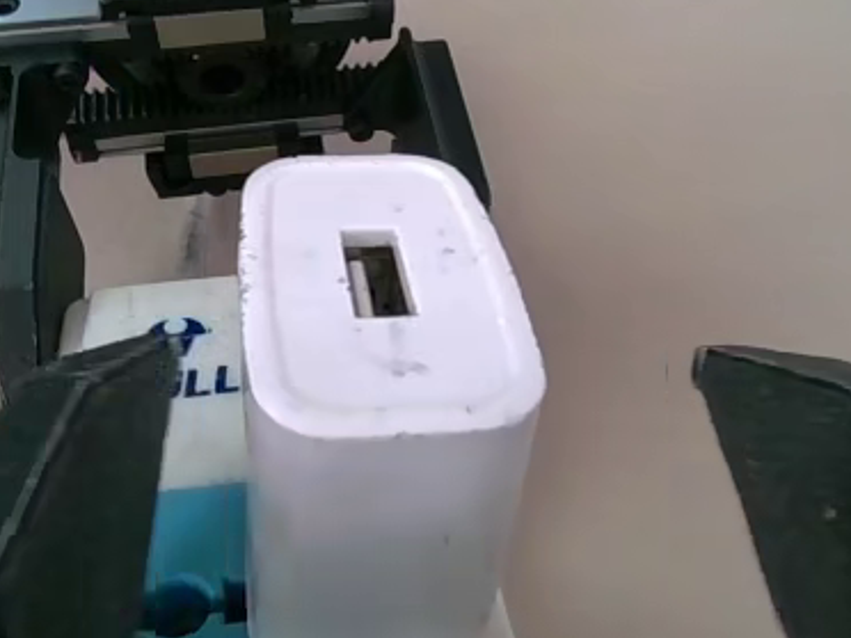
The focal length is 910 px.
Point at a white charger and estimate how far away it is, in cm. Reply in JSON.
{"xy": [392, 364], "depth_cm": 8.5}
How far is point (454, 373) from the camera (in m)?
0.084
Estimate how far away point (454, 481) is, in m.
0.083
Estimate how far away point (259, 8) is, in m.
0.159
